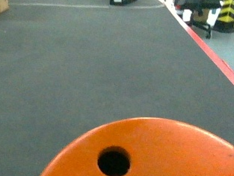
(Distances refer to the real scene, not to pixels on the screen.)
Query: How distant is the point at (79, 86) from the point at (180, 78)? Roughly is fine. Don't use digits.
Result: ten inches
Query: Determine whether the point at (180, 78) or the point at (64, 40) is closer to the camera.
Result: the point at (180, 78)
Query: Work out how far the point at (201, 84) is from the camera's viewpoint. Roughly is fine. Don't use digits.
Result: twenty-nine inches
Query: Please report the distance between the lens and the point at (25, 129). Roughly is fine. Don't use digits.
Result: twenty inches
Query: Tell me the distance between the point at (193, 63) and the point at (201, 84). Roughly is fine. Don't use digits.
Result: six inches
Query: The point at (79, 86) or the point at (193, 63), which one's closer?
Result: the point at (79, 86)
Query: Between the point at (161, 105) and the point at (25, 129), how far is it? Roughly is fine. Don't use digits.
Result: eleven inches
